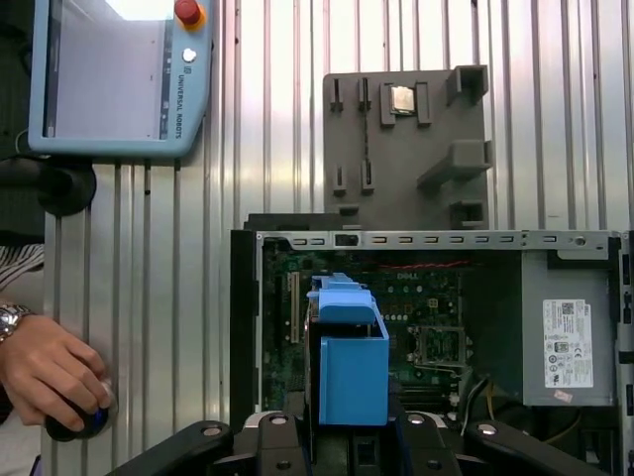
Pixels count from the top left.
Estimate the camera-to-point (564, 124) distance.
517 millimeters.
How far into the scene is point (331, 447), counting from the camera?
117 millimeters.
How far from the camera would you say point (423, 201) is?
507 millimeters.
